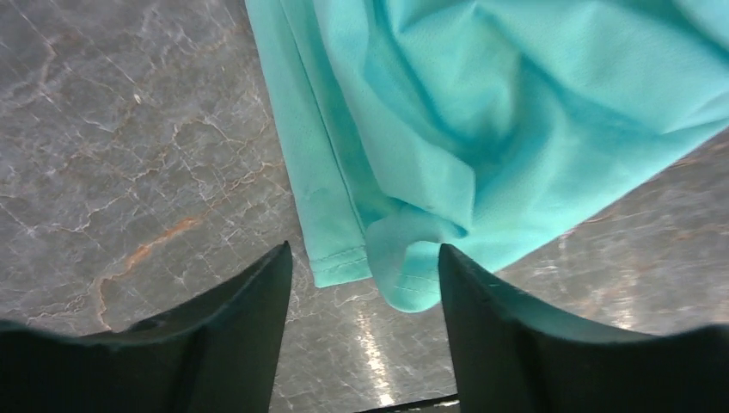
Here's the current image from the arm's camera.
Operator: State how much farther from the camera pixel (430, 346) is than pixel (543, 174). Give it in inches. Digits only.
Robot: 3.2
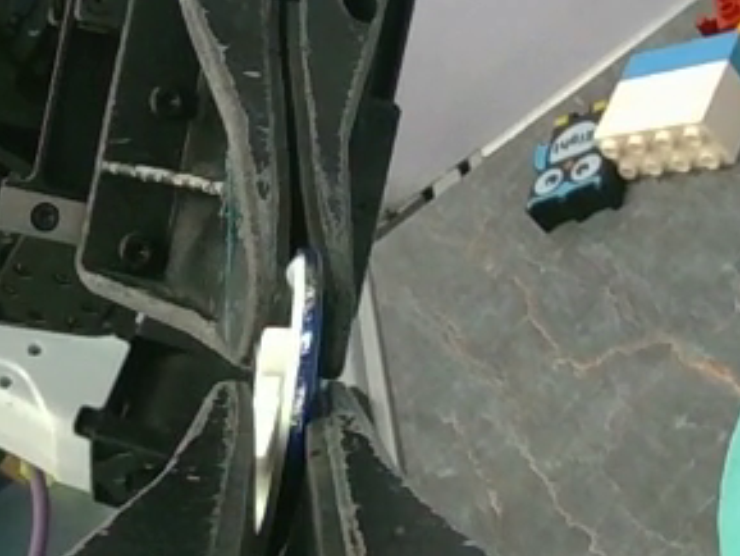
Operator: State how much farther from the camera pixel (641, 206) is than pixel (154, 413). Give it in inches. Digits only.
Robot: 4.4
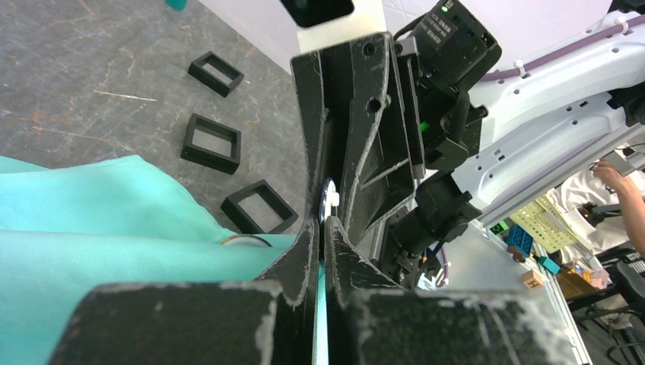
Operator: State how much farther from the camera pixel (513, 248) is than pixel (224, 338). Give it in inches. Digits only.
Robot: 30.6
